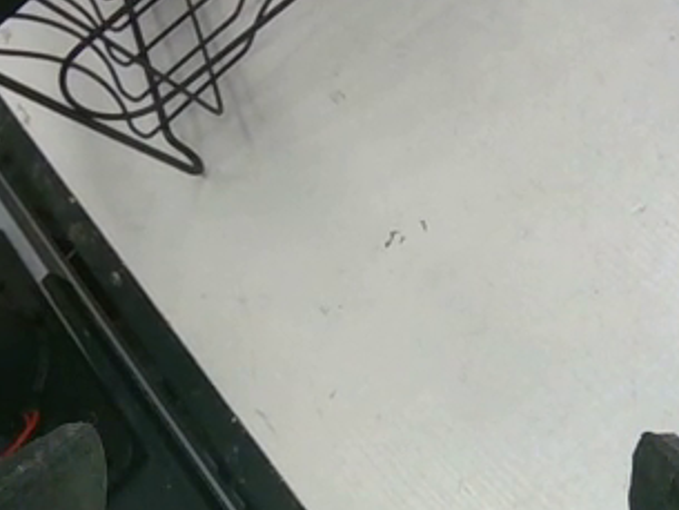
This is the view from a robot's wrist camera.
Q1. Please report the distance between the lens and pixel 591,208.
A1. 376 mm

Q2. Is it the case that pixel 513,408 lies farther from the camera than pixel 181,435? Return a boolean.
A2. false

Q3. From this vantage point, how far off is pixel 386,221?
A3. 428 mm

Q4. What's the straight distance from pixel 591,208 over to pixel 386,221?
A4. 93 mm

